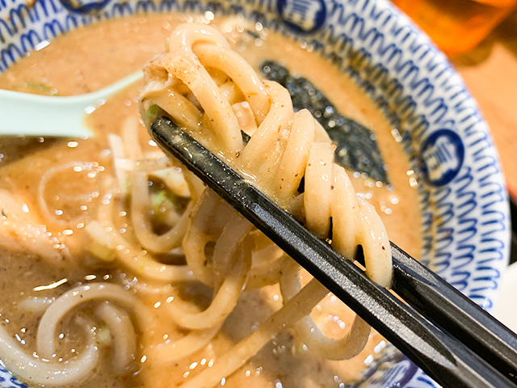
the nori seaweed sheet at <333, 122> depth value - 0.216 m.
